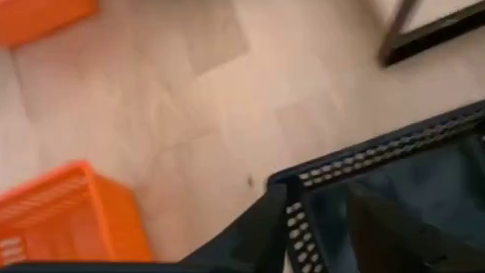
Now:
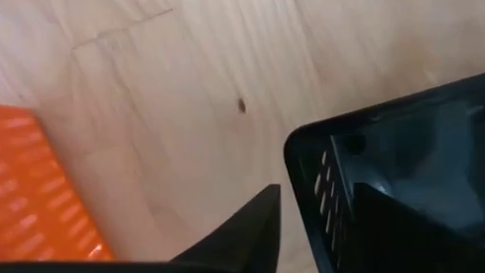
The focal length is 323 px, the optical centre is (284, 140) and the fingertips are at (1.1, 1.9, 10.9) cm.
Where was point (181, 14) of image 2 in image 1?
[219, 133]
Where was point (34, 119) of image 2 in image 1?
[131, 195]
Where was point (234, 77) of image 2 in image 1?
[246, 168]
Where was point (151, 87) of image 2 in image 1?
[199, 175]
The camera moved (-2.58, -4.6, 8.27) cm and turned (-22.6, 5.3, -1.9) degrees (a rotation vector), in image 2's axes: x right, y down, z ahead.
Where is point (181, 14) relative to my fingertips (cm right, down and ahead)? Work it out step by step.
In image 1: (219, 133)
Lens distortion: small
Without the rotation = (219, 133) rotated by (22.6, -5.3, 1.9) degrees = (182, -8)
Parallax in y = -8 − 14 = -22 px
Pixels from centre = -8 − 140 = -148 px
Depth = (focal length × move down − pixels from centre × move ahead) / parallax = (323 × (-4.6) − (-148) × 8.27) / (-22) = (-1485.8 − (-1223.96)) / (-22) = -261.84 / (-22) = 11.9 cm
Right of the camera = (x − centre x) × depth / focal length = (181 − 284) × 11.9 / 323 = -3.8 cm
Down from the camera = (y − centre y) × depth / focal length = (14 − 140) × 11.9 / 323 = -4.6 cm
From the fingertips = (right, down, depth) − fingertips = (-3.8, -4.6, 11.9) − (1.1, 1.9, 10.9) = (-4.9, -6.5, 1.0) cm
If I closed now, would that point be between the fingertips? no
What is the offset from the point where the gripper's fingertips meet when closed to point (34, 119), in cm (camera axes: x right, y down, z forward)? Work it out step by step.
In image 1: (131, 195)
Lens distortion: small
Without the rotation = (131, 195) rotated by (22.6, -5.3, 1.9) degrees = (90, 59)
Parallax in y = 59 − 119 = -60 px
Pixels from centre = 59 − 140 = -81 px
Depth = (focal length × move down − pixels from centre × move ahead) / parallax = (323 × (-4.6) − (-81) × 8.27) / (-60) = (-1485.8 − (-669.87)) / (-60) = -815.93 / (-60) = 13.6 cm
Right of the camera ≈ -10.7 cm
Down from the camera ≈ -0.9 cm
From the fingertips = (right, down, depth) − fingertips = (-10.7, -0.9, 13.6) − (1.1, 1.9, 10.9) = (-11.8, -2.8, 2.7) cm
If I closed now, would that point be between the fingertips? no
